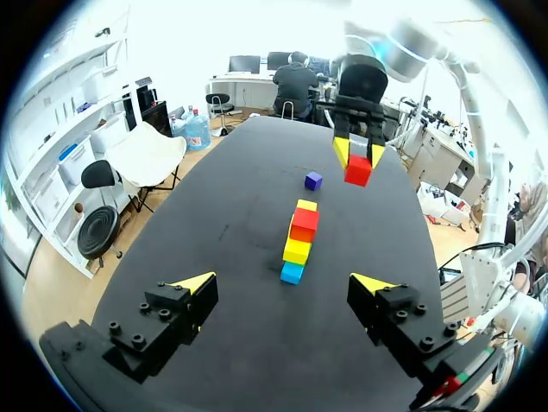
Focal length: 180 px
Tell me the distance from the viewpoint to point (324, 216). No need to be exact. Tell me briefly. The estimated depth of point (324, 216) from the camera is 15 inches.
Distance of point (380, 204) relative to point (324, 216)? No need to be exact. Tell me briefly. Point (324, 216) and point (380, 204) sit about 7 inches from each other.
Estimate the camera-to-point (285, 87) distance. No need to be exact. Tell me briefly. The camera is separated from point (285, 87) by 66 inches.
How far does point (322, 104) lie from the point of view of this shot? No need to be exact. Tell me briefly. In camera coordinates, point (322, 104) has a depth of 9 inches.
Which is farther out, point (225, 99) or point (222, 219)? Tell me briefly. Depth comparison of point (225, 99) and point (222, 219): the farther is point (225, 99).
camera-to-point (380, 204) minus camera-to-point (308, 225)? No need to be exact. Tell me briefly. Depth-wise, point (380, 204) exceeds point (308, 225) by 8 inches.
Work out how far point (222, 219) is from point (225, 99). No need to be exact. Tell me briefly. Point (222, 219) and point (225, 99) sit about 80 inches from each other.
